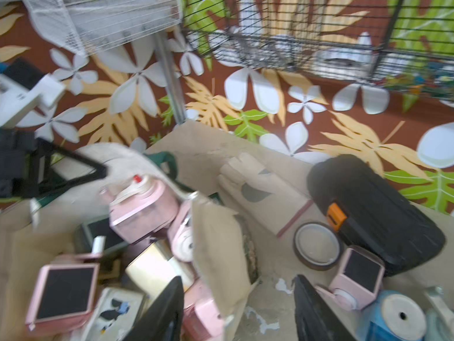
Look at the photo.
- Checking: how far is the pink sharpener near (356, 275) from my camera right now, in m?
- approximately 0.294 m
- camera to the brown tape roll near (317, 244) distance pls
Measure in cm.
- approximately 40.7 cm
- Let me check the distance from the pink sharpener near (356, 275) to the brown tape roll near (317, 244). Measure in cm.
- approximately 11.3 cm
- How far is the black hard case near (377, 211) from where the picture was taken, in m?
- approximately 0.373 m
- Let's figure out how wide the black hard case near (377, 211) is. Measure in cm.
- approximately 15.0 cm
